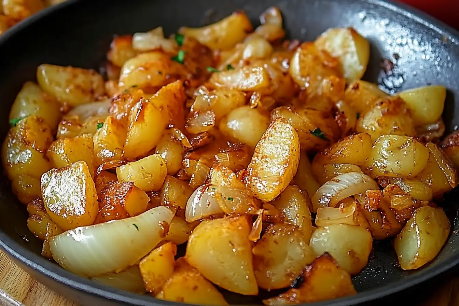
- I need to know if the golden brown potato piece @ [273, 161] is closer than 0.78 m to the camera.
- Yes
- I need to know if the onion slice @ [110, 243] is closer than 0.2 m to the camera.
- No
- I need to know if the potato cube @ [70, 195] is closer than 0.2 m to the camera.
- No
